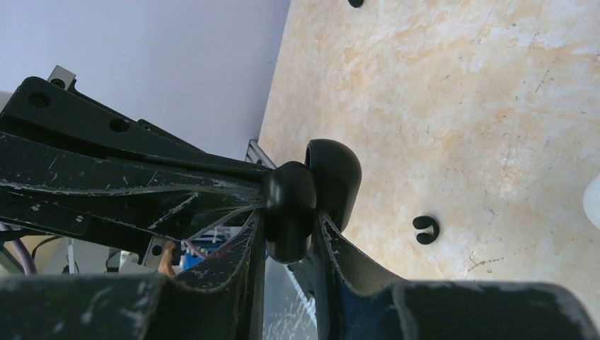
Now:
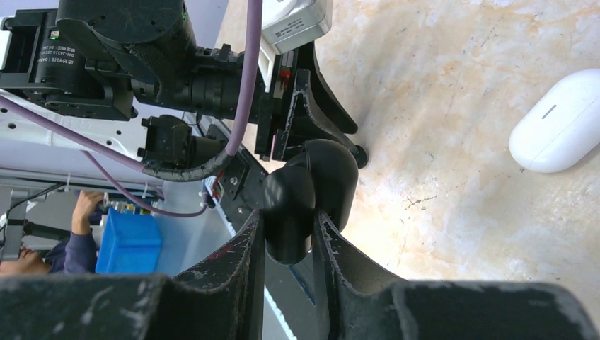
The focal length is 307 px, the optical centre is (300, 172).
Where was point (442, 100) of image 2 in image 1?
[497, 150]
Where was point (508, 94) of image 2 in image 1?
[576, 144]
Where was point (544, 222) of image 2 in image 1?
out of view
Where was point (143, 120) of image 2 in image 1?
hidden
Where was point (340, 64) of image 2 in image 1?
[385, 114]
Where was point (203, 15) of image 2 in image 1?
[256, 72]
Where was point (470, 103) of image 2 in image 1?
[530, 153]
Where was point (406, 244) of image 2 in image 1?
hidden
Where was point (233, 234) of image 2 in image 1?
[295, 283]
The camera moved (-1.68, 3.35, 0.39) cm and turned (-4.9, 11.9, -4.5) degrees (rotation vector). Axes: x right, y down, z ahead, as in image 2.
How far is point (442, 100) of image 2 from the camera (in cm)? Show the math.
Match in image 1: (497, 150)
Lens distortion: small
With the camera's turn undone = (497, 150) rotated by (4.9, -11.9, 4.5) degrees = (420, 139)
Disparity in y = 139 - 100 = 39 px
Pixels from centre = 139 - 172 = -33 px
Depth = (focal length * move down - pixels from centre * move ahead) / disparity = (307 * 3.35 - (-33) * 0.39) / 39 = (1028.45 - (-12.87)) / 39 = 1041.32 / 39 = 26.7 cm
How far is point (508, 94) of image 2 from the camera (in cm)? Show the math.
Match in image 1: (576, 144)
Lens distortion: small
With the camera's turn undone = (576, 144) rotated by (4.9, -11.9, 4.5) degrees = (481, 140)
Disparity in y = 140 - 94 = 46 px
Pixels from centre = 140 - 172 = -32 px
Depth = (focal length * move down - pixels from centre * move ahead) / disparity = (307 * 3.35 - (-32) * 0.39) / 46 = (1028.45 - (-12.48)) / 46 = 1040.93 / 46 = 22.6 cm
